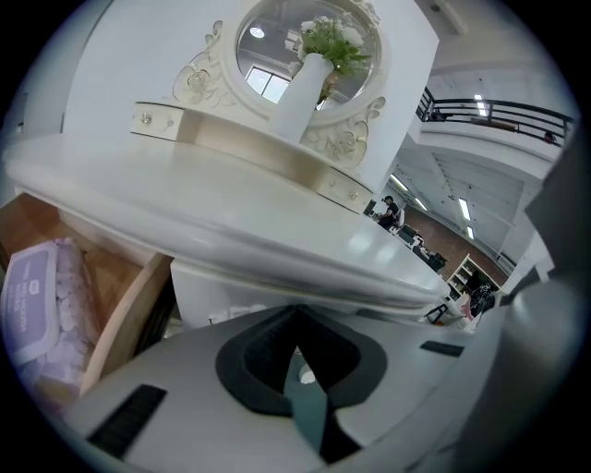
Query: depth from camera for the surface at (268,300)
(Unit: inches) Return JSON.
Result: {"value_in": 4.0}
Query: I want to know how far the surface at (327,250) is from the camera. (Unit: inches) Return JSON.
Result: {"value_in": 3.6}
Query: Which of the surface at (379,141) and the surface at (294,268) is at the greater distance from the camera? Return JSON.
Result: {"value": "surface at (379,141)"}
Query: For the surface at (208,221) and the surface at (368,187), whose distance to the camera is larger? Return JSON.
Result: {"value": "surface at (368,187)"}
